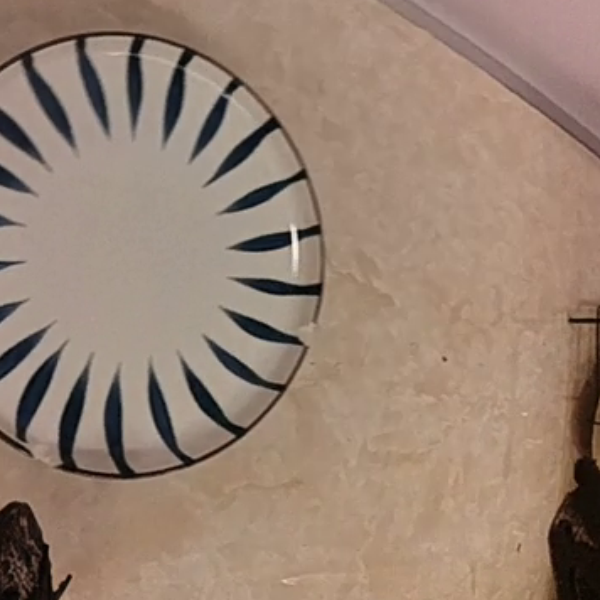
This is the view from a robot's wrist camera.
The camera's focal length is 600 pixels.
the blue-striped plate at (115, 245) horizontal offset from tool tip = left: 7.9 cm
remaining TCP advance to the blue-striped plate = 17.3 cm
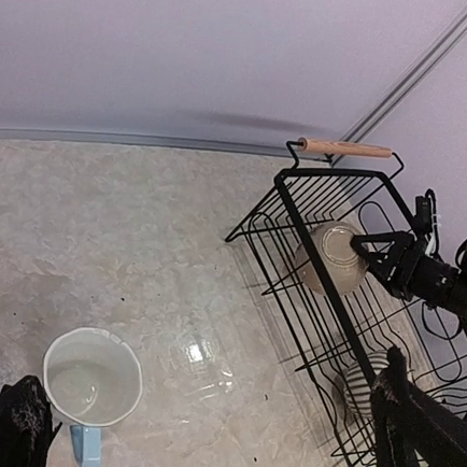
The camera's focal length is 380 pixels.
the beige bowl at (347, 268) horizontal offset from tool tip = right: 19.6 cm
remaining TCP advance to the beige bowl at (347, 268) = 33.9 cm
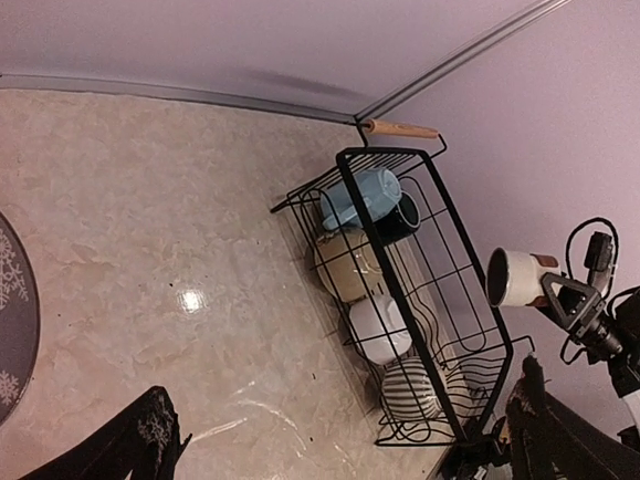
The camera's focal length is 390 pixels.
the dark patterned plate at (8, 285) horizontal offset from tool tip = left: 25.7 cm
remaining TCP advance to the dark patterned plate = 11.9 cm
